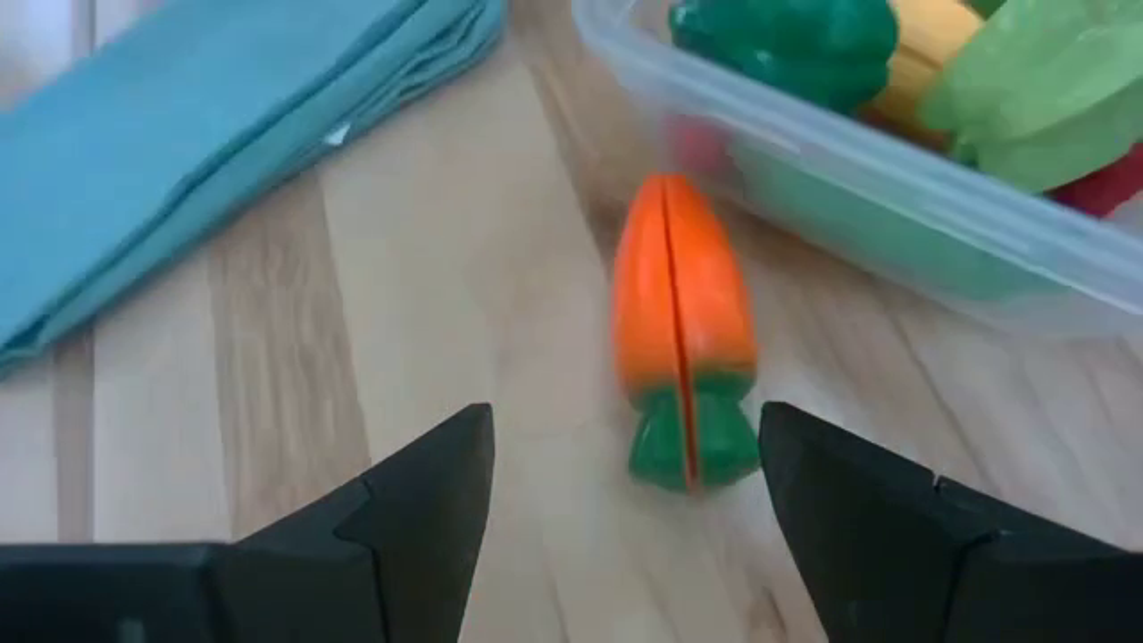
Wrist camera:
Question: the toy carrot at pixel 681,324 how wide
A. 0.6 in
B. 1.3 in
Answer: B

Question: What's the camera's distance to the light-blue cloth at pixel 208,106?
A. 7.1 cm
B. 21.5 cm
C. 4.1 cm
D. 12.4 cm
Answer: B

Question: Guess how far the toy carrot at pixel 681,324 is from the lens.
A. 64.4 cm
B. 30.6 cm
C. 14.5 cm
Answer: C

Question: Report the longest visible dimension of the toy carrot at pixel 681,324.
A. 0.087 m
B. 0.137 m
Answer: A

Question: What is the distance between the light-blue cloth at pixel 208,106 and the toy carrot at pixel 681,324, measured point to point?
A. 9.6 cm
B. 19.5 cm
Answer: B

